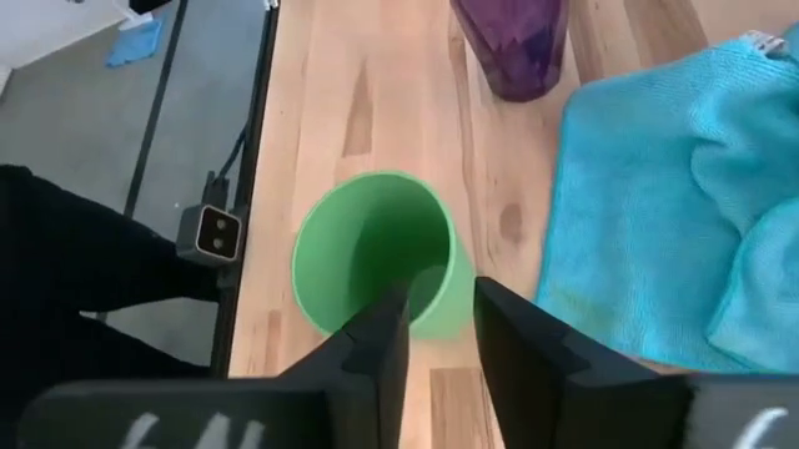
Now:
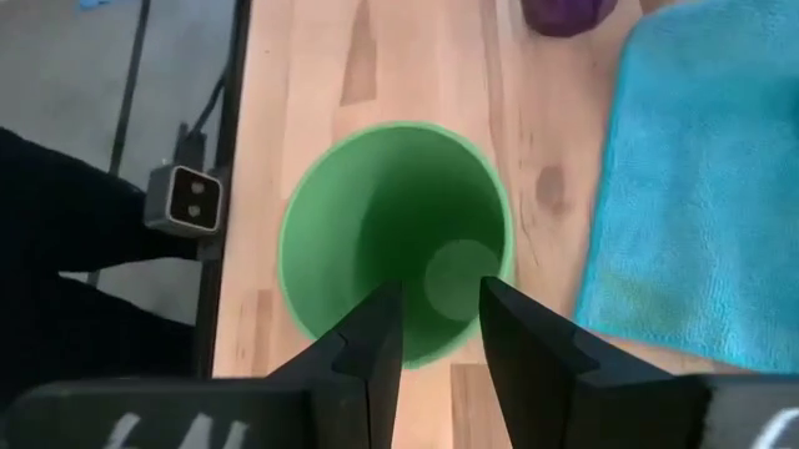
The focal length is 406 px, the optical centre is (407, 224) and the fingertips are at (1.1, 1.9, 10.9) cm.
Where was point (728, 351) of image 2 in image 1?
[645, 348]
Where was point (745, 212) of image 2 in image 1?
[658, 238]
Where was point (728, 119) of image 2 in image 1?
[644, 166]
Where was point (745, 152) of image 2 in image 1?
[657, 192]
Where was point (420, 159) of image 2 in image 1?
[401, 199]
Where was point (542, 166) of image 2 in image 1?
[504, 204]
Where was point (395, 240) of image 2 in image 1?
[383, 262]
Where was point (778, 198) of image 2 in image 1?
[682, 227]
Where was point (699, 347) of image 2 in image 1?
[624, 346]
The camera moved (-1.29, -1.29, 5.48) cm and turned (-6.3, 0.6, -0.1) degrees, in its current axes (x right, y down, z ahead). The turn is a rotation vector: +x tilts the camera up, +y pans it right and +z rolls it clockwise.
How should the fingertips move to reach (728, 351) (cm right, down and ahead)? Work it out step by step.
In image 1: (645, 348)
Lens distortion: small
Without the rotation = (645, 348) rotated by (6.3, -0.6, 0.1) degrees = (633, 300)
Disparity in x = 633 − 728 = -95 px
Pixels from centre = 633 − 407 = 226 px
Depth = (focal length × move right − pixels from centre × move ahead) / disparity = (406 × (-1.29) − 226 × 5.48) / (-95) = (-523.74 − 1238.48) / (-95) = -1762.22 / (-95) = 18.5 cm
Right of the camera ≈ 14.8 cm
Down from the camera ≈ 5.9 cm
Offset = (right, down, depth) − fingertips = (14.8, 5.9, 18.5) − (1.1, 1.9, 10.9) = (13.7, 4.0, 7.6) cm
Between the fingers? no
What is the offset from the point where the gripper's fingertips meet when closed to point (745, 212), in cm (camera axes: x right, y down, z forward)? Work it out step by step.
In image 1: (658, 238)
Lens distortion: small
Without the rotation = (658, 238) rotated by (6.3, -0.6, 0.1) degrees = (653, 194)
Disparity in x = 653 − 745 = -92 px
Pixels from centre = 653 − 407 = 246 px
Depth = (focal length × move right − pixels from centre × move ahead) / disparity = (406 × (-1.29) − 246 × 5.48) / (-92) = (-523.74 − 1348.08) / (-92) = -1871.82 / (-92) = 20.3 cm
Right of the camera ≈ 17.2 cm
Down from the camera ≈ -0.6 cm
Offset = (right, down, depth) − fingertips = (17.2, -0.6, 20.3) − (1.1, 1.9, 10.9) = (16.1, -2.5, 9.4) cm
Between the fingers? no
